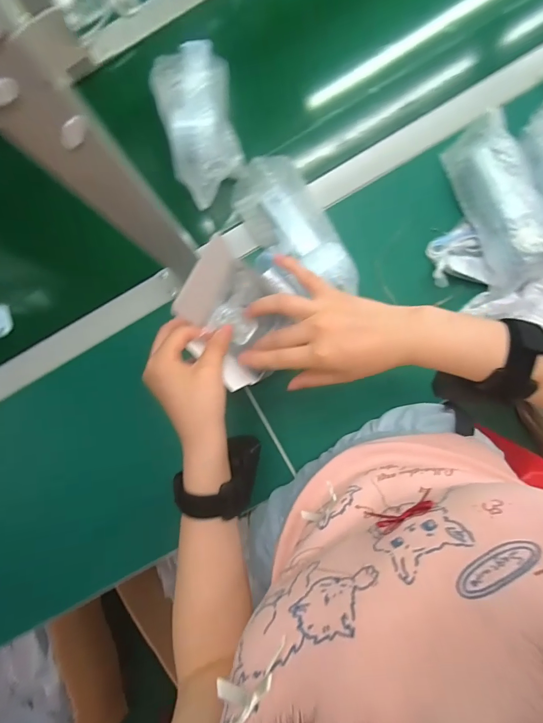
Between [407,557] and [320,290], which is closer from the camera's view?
[407,557]

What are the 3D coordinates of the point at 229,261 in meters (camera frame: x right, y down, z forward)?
(-0.037, -0.087, 0.341)

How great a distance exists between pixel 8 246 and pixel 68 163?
61.1 cm

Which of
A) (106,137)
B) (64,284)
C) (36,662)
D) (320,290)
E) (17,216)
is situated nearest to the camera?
(106,137)

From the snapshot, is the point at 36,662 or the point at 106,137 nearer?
the point at 106,137

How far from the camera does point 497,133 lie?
449mm

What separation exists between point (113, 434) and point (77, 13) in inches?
27.33

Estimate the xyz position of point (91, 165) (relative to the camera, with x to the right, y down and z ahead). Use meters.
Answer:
(-0.116, -0.126, 0.253)

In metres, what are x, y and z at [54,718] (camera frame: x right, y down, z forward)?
(-0.550, 0.907, 0.995)

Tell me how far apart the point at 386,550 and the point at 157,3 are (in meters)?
0.754

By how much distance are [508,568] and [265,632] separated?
12.5 centimetres

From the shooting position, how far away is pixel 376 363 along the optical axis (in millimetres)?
320

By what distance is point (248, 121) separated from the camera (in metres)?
0.962

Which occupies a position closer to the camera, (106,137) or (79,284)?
(106,137)

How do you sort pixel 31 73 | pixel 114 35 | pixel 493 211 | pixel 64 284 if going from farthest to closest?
pixel 64 284 → pixel 114 35 → pixel 493 211 → pixel 31 73

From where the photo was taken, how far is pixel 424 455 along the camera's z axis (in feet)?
1.099

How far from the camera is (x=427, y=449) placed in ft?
1.141

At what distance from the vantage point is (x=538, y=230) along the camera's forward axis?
44.3 cm

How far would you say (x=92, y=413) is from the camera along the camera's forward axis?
0.790 meters

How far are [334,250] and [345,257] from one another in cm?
1.7

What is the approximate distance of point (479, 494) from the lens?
213 millimetres

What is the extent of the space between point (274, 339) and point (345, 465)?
0.428 feet

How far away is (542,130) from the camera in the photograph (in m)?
0.447
